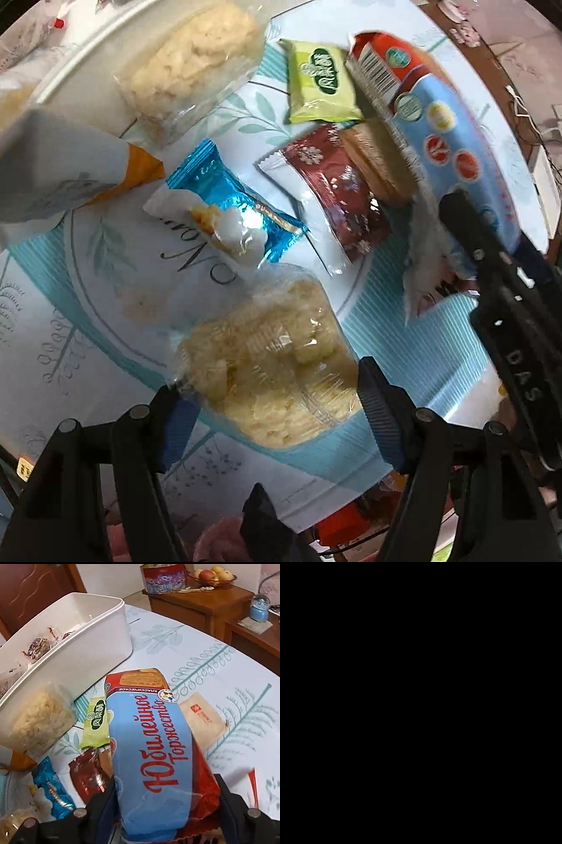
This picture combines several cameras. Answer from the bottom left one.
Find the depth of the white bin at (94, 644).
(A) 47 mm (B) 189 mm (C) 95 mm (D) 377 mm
(B) 189 mm

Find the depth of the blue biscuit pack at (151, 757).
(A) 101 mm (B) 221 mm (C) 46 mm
(A) 101 mm

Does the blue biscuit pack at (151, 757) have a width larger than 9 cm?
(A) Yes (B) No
(B) No

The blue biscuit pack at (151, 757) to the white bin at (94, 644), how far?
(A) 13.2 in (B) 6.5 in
(B) 6.5 in

